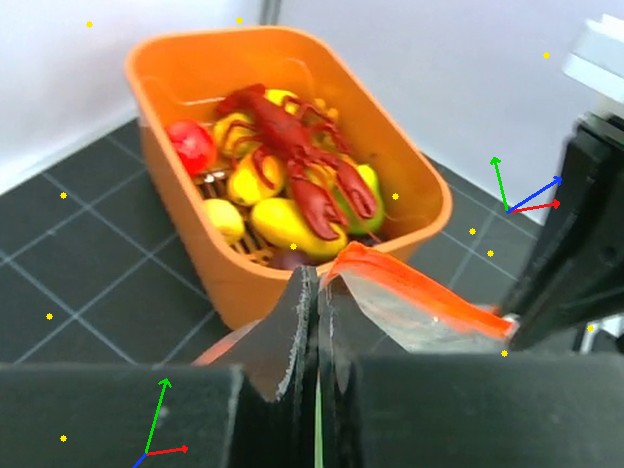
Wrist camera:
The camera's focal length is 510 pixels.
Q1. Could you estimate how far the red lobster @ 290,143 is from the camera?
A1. ~24.6 in

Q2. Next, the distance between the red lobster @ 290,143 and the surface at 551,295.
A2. ~16.2 in

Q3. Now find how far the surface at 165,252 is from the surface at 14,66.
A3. ~10.6 in

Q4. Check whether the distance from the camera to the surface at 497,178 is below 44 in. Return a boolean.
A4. true

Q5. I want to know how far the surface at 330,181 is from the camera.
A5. ~24.3 in

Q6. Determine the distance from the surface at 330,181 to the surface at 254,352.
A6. ~21.1 in

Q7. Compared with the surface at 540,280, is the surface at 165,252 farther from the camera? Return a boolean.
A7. true

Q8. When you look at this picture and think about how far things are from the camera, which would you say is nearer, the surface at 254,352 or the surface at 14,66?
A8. the surface at 254,352

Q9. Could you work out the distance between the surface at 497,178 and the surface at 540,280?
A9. ~24.7 in

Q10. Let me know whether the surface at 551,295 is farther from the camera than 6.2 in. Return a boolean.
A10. true

